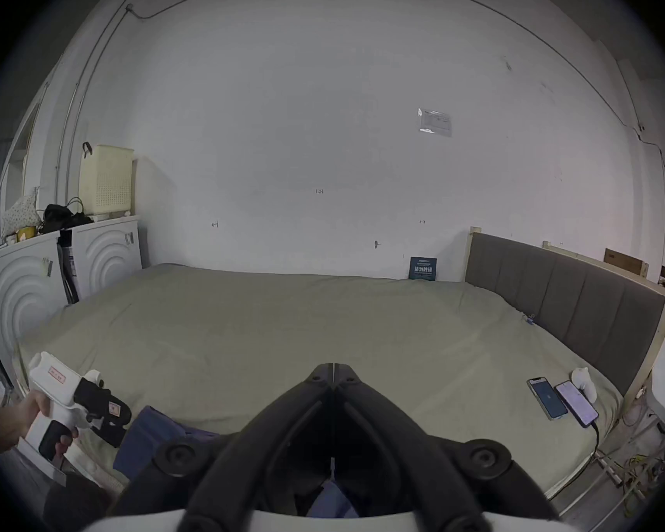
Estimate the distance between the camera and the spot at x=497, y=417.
Maybe 29.1 cm.
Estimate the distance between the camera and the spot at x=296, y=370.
Maybe 45.3 cm.
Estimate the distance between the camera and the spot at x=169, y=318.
Maybe 59.0 cm.
